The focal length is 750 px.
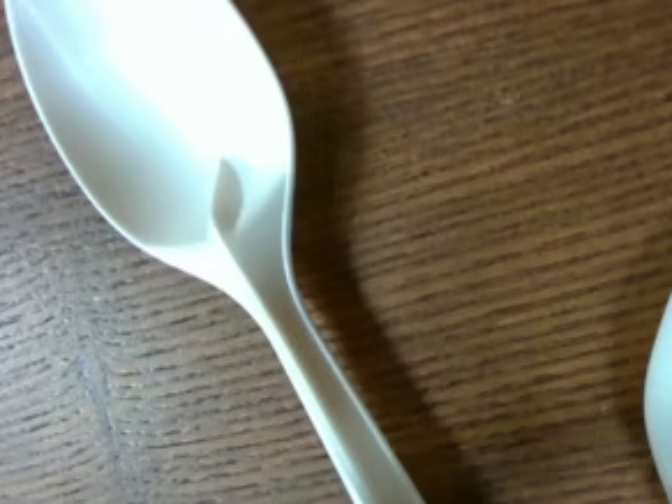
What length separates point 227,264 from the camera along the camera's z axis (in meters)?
0.11

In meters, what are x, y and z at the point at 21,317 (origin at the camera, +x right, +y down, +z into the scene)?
(-0.053, 0.012, 0.137)

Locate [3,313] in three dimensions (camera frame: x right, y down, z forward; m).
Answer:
(-0.057, 0.011, 0.138)

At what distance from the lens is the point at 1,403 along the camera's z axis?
0.14 metres

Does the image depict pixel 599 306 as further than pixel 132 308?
No

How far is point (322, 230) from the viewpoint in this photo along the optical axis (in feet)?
0.39

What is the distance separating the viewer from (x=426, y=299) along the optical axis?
115 mm

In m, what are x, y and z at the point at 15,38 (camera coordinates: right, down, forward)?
(-0.049, -0.033, 0.126)

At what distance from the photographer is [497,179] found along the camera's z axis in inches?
4.39

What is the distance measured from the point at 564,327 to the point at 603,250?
0.042 ft

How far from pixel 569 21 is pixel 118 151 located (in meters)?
0.07

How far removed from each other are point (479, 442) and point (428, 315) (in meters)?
0.02

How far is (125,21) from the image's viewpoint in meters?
0.12

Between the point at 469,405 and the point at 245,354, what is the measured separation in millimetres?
37

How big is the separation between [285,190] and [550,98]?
0.137ft

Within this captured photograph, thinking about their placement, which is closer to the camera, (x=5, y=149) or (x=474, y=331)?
(x=474, y=331)

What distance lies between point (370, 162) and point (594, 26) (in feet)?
0.13

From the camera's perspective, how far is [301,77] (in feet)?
0.40

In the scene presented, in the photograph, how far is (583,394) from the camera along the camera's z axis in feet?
0.35

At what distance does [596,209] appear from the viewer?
0.11m
